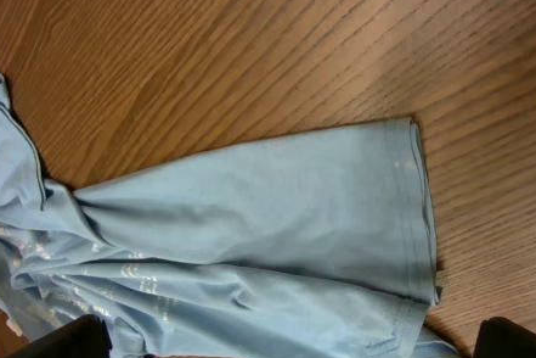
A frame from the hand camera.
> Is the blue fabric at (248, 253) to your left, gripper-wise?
Yep
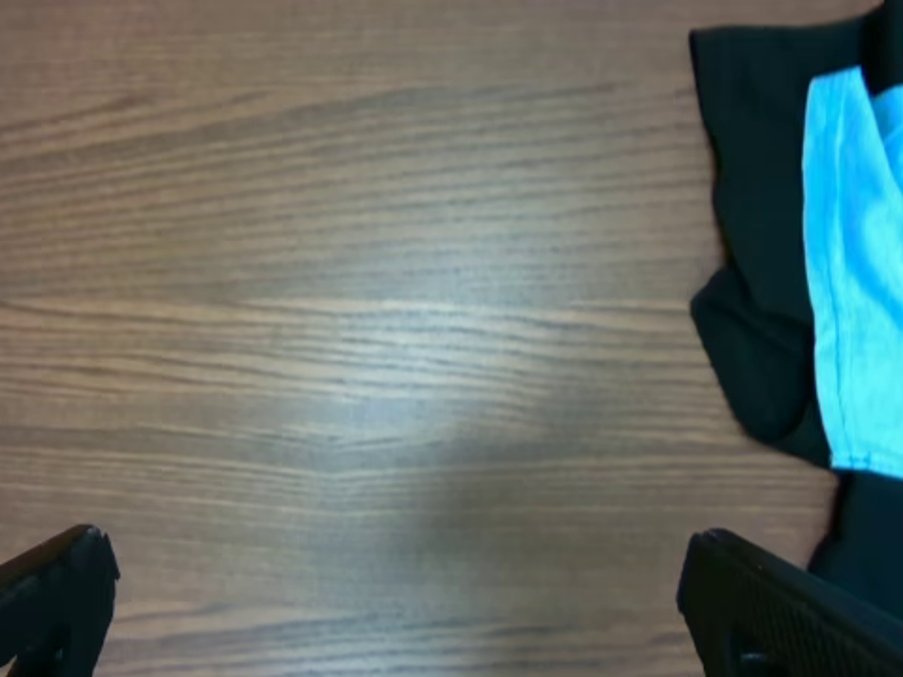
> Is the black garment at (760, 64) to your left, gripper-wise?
Nope
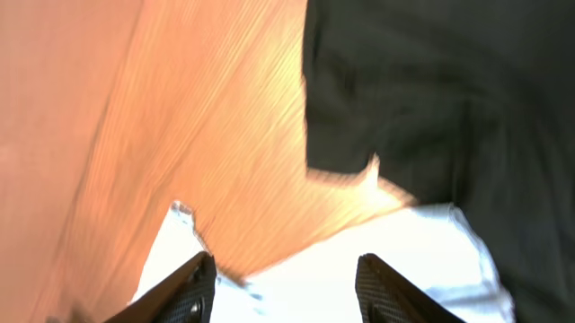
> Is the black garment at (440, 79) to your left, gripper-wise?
Nope
